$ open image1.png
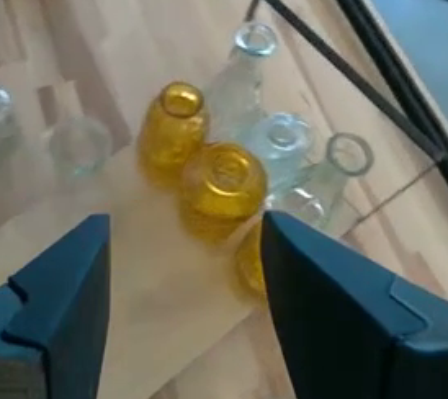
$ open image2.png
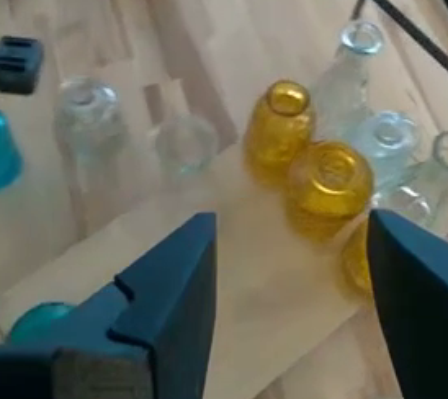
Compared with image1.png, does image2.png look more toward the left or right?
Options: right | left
left
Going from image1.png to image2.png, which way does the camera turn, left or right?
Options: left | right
left
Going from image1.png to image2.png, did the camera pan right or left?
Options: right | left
left
